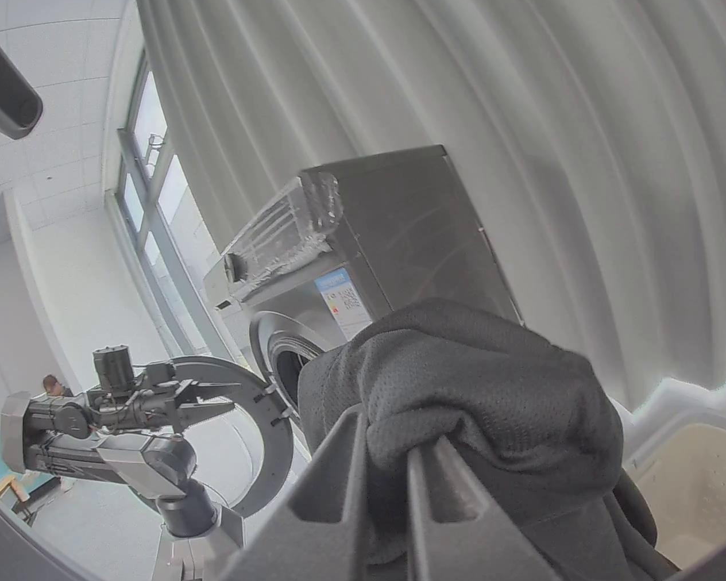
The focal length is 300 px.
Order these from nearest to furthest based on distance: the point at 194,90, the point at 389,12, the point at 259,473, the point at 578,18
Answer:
the point at 578,18
the point at 389,12
the point at 259,473
the point at 194,90

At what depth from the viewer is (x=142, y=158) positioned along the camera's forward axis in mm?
2349

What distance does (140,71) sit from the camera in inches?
69.27

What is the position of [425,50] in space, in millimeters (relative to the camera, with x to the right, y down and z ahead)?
(134, -537, 532)

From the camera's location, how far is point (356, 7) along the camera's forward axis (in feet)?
1.729

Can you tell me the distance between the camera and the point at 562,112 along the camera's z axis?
443 millimetres

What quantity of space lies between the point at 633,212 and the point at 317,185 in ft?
2.168

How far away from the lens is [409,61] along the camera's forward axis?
548 millimetres

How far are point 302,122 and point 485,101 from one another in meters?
0.567

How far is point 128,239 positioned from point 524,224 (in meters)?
4.385

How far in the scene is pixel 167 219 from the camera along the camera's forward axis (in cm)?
253.3

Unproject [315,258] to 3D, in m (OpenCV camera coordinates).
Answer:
(-0.062, -0.041, 0.381)

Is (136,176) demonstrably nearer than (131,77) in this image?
No

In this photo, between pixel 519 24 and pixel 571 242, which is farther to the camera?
pixel 571 242

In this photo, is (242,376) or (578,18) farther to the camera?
(242,376)

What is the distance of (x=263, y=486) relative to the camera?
68.7 centimetres

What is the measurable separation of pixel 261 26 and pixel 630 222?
1251 mm

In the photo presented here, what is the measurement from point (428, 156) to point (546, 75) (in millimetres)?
299

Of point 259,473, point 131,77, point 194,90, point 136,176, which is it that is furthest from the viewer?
point 136,176

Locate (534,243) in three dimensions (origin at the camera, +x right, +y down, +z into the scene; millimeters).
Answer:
(393, -100, 614)

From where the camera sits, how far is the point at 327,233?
1.135 ft

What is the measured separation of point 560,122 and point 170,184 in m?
2.762

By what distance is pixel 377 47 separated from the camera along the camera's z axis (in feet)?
1.940
